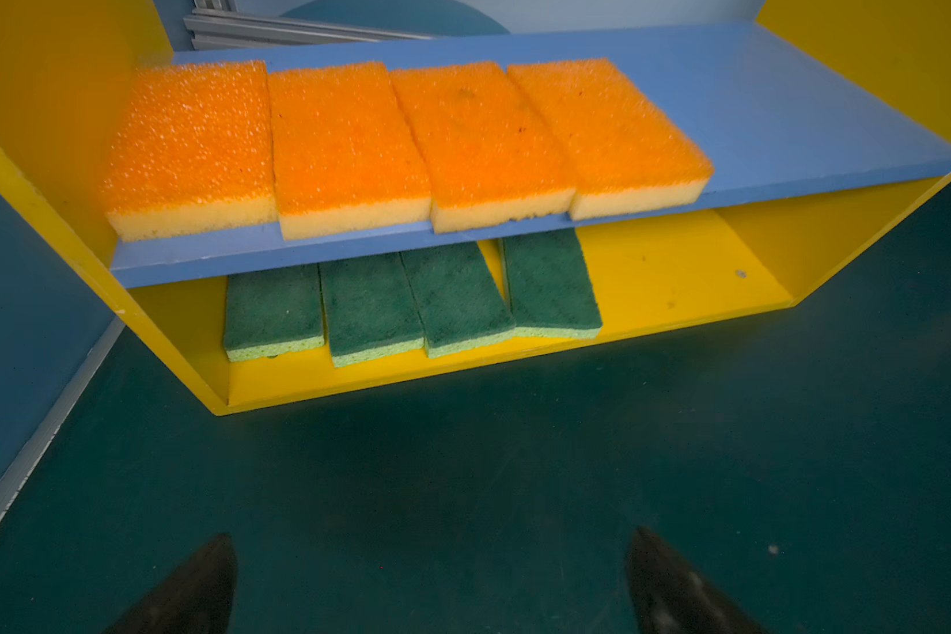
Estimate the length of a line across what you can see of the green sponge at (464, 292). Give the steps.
Physical size ≈ 6.6 cm
Endpoints: (416, 306), (495, 285)
Size in pixels = sqrt((495 - 416)^2 + (306 - 285)^2) = 82 px
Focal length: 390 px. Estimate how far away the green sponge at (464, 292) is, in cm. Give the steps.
Depth = focal length * physical size / size in pixels = 390 * 6.6 / 82 = 31.4 cm
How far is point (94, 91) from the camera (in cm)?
17.7
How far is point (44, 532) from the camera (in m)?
0.239
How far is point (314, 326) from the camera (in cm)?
28.9
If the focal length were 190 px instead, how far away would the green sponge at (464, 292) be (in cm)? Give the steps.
Depth = focal length * physical size / size in pixels = 190 * 6.6 / 82 = 15.3 cm
